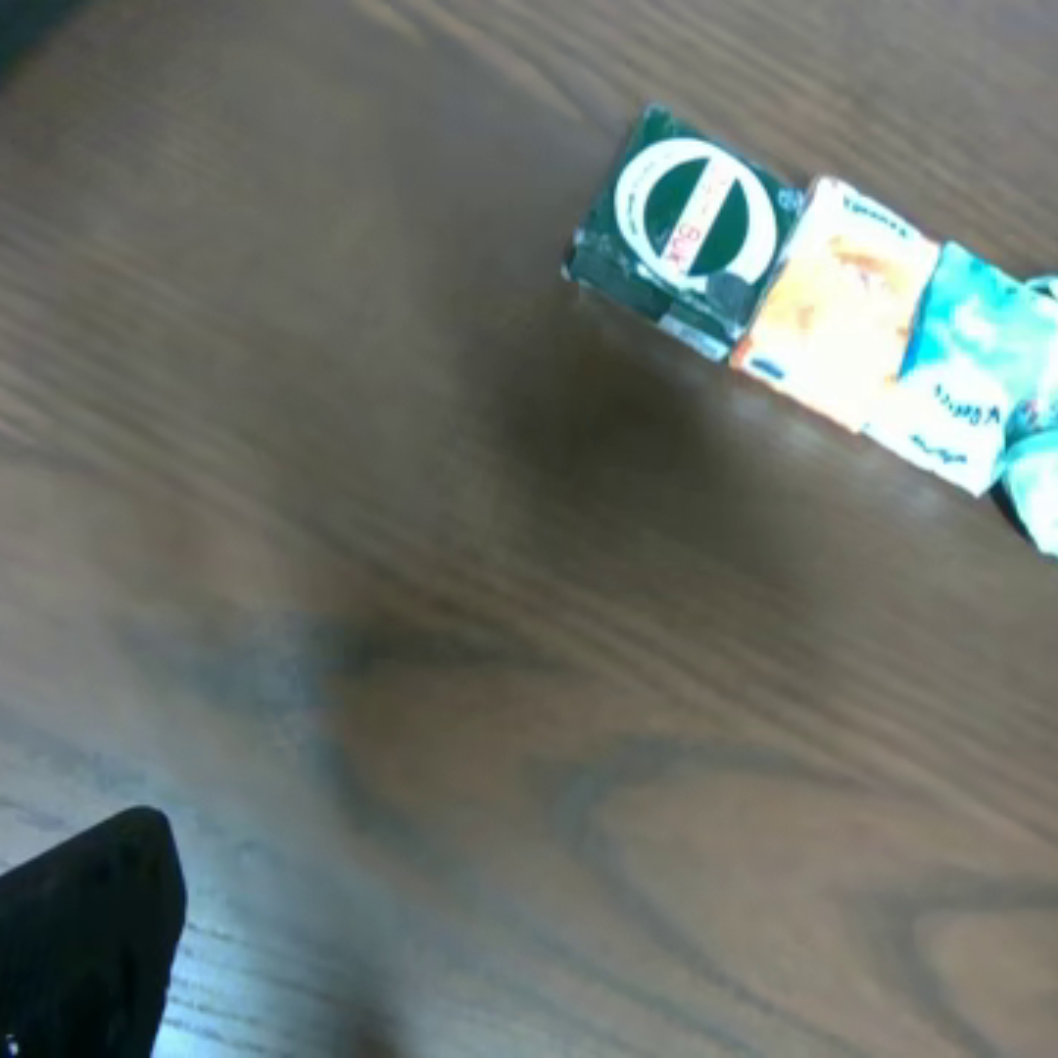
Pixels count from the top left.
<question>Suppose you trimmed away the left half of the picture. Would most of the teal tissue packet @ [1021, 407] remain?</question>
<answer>yes</answer>
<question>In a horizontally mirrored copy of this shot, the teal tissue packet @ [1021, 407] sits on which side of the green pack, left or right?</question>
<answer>left</answer>
